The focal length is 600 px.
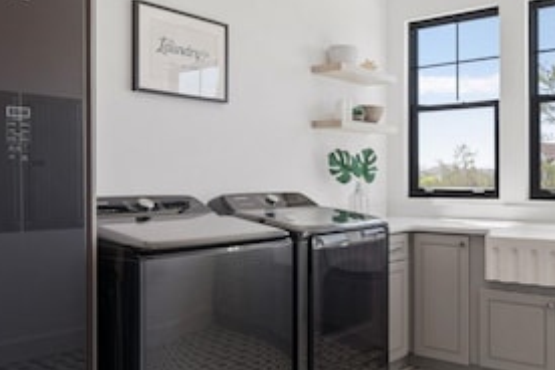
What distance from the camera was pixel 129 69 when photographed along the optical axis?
301 centimetres

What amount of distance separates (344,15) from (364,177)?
1.11m

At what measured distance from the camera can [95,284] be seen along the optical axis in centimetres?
215

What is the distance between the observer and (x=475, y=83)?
13.2 ft

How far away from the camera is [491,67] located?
12.9 ft

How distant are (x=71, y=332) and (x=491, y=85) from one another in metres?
3.03

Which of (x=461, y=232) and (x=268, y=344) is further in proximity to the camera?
(x=461, y=232)

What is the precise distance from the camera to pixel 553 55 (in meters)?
3.65

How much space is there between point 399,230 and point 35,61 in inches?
85.5

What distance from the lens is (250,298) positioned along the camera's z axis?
243cm

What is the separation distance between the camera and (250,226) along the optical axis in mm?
2588

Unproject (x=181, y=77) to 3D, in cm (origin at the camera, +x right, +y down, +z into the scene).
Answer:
(-44, -53, 317)

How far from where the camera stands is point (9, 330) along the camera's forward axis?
194cm

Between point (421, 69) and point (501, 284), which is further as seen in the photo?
point (421, 69)

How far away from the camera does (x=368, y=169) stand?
406 centimetres

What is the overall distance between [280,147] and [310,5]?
952mm

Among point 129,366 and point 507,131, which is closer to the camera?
point 129,366

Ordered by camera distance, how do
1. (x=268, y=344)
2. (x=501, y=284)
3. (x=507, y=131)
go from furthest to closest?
1. (x=507, y=131)
2. (x=501, y=284)
3. (x=268, y=344)

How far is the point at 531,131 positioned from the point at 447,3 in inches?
43.6

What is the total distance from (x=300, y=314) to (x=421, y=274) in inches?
46.2

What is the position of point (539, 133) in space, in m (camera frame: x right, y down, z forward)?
(1.72, -0.34, 3.70)

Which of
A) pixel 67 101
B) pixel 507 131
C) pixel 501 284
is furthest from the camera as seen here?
pixel 507 131

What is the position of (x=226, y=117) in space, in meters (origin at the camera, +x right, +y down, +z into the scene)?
(-0.25, -0.36, 3.38)
